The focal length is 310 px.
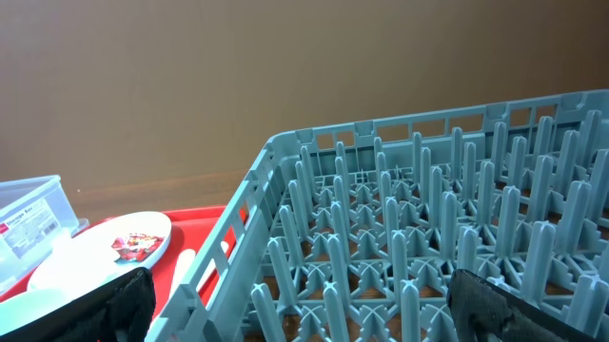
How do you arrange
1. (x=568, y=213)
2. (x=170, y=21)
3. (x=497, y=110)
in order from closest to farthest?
1. (x=568, y=213)
2. (x=497, y=110)
3. (x=170, y=21)

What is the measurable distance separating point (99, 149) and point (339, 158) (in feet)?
1.791

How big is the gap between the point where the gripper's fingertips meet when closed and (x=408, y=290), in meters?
0.140

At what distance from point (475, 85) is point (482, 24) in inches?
3.91

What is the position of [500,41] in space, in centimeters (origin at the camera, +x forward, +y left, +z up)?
(51.4, -33.5, 21.7)

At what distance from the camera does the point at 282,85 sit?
1.888ft

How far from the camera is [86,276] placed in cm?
40.7

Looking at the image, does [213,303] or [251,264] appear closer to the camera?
[213,303]

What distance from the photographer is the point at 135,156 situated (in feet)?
2.194

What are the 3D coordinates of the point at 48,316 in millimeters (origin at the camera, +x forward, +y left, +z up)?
(63, 52, -30)

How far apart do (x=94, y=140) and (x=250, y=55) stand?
1.296 ft

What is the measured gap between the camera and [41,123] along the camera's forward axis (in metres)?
0.654

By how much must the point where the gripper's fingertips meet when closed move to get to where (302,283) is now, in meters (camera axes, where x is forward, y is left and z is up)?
(0.232, -0.001, -0.086)

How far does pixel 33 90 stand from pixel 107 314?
770 millimetres

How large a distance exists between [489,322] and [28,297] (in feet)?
1.444

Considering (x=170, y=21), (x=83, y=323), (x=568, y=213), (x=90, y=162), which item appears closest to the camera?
(x=83, y=323)

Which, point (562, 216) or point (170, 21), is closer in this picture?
point (562, 216)

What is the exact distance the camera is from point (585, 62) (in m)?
0.517

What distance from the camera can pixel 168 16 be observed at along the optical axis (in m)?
0.541

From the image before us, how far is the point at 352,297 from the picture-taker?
0.973 feet

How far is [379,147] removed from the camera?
47.4 centimetres

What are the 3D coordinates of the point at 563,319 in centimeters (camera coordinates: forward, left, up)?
(24.3, -20.8, -11.9)

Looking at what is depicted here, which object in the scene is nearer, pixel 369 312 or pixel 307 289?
pixel 369 312

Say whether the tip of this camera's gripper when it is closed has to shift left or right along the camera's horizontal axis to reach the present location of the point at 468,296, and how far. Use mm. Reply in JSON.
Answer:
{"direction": "right", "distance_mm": 46}

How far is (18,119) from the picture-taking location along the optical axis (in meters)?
0.654

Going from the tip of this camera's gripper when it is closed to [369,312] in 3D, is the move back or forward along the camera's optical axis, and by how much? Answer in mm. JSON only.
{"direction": "forward", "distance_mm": 177}
